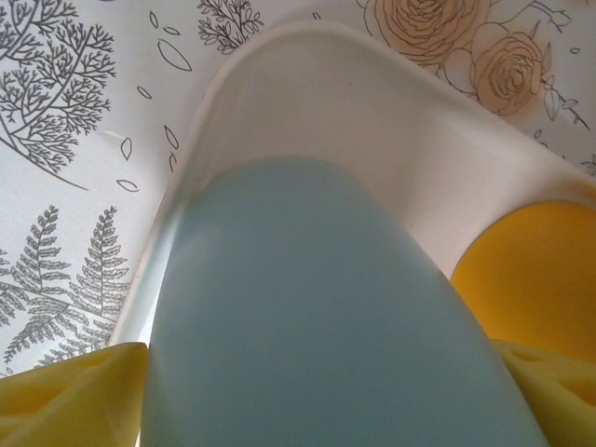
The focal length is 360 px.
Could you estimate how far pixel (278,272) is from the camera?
7.3 cm.
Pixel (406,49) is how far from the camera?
11.8 cm.
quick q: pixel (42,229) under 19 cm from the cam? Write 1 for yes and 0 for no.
1
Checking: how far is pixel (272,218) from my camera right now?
8.8 cm.
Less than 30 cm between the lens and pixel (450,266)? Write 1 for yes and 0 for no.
1
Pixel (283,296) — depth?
6.9 cm.
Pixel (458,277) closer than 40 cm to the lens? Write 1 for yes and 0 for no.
1
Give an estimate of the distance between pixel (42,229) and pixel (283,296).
9.8 cm.
